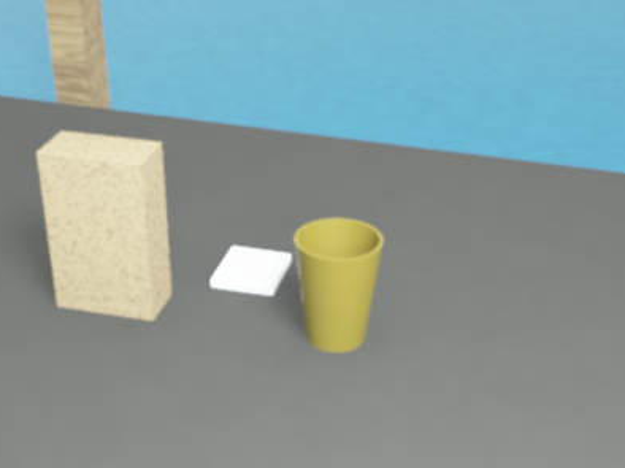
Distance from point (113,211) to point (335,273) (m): 0.210
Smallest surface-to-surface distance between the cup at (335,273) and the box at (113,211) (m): 0.133
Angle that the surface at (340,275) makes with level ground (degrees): 83
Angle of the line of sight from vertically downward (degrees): 62
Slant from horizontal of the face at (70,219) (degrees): 90
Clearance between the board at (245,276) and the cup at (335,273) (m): 0.064
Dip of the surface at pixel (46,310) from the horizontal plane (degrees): 0
